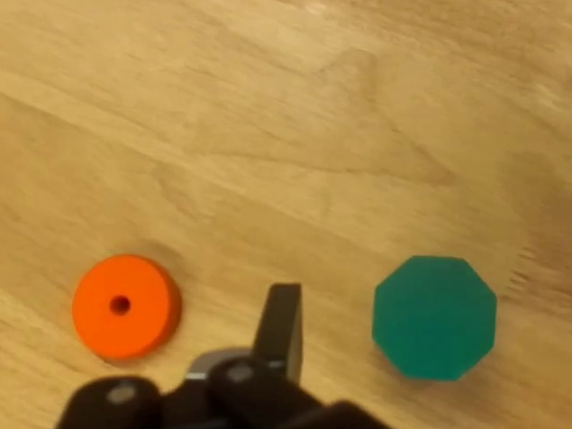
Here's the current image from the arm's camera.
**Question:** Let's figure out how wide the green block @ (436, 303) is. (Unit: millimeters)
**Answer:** 36 millimeters.

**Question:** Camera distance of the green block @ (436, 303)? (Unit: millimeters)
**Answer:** 201 millimeters.

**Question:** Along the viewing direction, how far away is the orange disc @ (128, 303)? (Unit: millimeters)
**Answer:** 240 millimeters.

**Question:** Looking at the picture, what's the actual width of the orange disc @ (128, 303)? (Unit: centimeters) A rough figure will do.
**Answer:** 4 centimeters.

